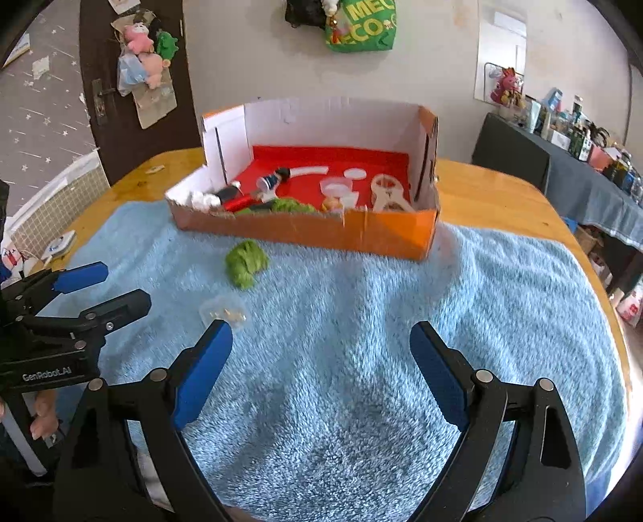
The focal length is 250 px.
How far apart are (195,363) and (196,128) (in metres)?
1.978

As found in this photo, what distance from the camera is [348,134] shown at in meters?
0.366

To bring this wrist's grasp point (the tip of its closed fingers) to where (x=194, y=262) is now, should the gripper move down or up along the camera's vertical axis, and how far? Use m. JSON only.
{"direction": "up", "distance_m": 0.032}

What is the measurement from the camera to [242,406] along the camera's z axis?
0.113 meters

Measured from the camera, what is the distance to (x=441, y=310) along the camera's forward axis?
149 mm

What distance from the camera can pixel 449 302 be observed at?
153 millimetres

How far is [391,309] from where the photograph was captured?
0.152 meters

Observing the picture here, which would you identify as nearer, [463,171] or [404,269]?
[404,269]

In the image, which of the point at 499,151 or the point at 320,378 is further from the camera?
the point at 499,151

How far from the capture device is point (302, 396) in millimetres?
117

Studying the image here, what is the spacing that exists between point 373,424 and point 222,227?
196 mm

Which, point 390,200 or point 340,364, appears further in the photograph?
point 390,200

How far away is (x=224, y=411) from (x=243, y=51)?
1.632 m

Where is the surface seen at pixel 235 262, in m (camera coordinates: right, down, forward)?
(-0.063, 0.004, 0.180)

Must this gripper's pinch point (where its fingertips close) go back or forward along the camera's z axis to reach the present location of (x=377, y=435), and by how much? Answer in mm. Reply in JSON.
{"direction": "back", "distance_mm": 31}

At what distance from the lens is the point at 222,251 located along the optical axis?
0.203 metres

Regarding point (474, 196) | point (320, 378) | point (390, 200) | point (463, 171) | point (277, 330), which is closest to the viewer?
point (320, 378)

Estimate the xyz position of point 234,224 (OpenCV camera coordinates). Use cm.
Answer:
(-7.5, -2.9, 20.9)

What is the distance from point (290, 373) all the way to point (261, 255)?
94 mm

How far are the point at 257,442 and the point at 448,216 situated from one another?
0.262 meters

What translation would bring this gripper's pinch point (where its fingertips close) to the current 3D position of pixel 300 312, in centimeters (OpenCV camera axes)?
(-1.3, -0.1, 2.7)

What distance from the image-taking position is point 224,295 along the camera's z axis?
16.9 centimetres

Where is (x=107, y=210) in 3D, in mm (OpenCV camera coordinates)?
(-358, -79, 302)

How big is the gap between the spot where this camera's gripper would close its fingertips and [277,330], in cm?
3.4

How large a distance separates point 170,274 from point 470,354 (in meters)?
0.235

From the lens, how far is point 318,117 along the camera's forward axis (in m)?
0.359

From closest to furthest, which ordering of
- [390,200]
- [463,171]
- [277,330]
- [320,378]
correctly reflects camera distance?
[320,378] < [277,330] < [390,200] < [463,171]
